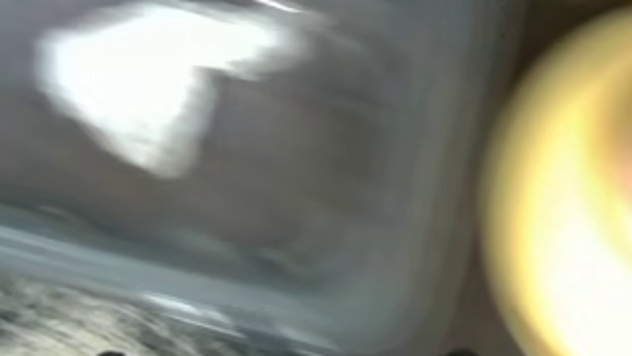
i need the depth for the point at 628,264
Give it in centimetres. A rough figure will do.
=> ~29 cm
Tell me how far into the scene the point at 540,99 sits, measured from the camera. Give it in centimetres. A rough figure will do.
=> ~29 cm
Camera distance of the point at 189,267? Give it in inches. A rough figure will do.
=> ~11 in
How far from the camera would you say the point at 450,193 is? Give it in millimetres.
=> ~292 mm
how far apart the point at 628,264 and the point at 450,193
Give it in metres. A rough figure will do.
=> ~0.08 m
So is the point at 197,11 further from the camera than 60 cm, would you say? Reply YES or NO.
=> NO
